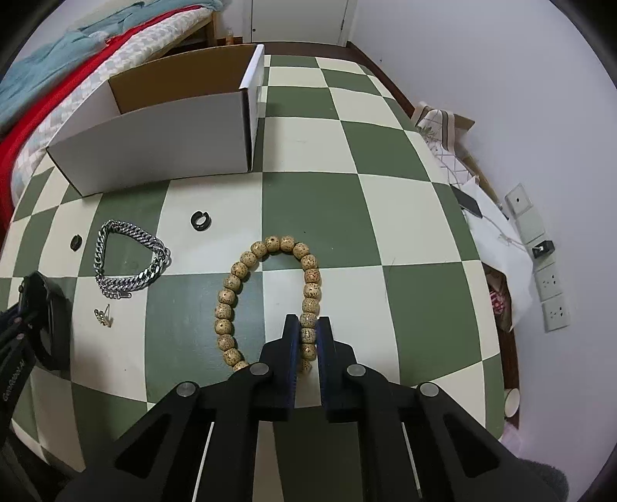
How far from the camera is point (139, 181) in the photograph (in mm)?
149

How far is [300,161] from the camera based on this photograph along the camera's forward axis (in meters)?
0.176

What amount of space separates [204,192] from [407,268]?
0.151 m

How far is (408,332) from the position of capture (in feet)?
0.436

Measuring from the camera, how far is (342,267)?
0.475ft

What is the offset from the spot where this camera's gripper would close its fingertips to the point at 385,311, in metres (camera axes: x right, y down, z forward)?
(0.046, -0.007, 0.007)

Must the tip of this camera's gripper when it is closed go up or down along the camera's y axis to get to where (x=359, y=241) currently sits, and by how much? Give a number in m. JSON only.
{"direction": "up", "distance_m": 0.050}

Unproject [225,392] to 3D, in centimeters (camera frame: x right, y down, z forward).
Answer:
(-2.5, 4.0, 6.2)

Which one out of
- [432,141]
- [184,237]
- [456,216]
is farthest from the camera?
[432,141]

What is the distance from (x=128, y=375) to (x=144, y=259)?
0.076 m

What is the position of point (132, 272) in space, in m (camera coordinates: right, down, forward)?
(-0.115, 0.006, 0.126)

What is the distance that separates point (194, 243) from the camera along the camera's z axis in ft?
0.457

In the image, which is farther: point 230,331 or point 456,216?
point 456,216

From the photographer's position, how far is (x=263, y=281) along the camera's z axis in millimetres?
135

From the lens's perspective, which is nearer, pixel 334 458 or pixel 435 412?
pixel 435 412

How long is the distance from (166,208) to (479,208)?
0.719m

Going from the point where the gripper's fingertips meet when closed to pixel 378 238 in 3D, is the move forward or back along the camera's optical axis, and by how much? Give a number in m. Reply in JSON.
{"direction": "forward", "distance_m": 0.027}

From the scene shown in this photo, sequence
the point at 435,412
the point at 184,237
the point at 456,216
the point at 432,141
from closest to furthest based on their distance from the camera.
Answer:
the point at 435,412, the point at 184,237, the point at 456,216, the point at 432,141

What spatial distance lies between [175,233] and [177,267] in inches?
1.01

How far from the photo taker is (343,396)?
0.066 meters

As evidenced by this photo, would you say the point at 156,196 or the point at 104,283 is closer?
the point at 104,283

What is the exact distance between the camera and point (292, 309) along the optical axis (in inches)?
5.16

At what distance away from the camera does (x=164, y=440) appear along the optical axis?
40 mm

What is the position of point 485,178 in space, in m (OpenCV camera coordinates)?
(0.599, -0.283, 0.594)

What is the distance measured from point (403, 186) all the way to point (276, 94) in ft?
0.575

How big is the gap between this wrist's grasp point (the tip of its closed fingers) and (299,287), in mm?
24

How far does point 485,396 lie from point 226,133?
10.19 inches
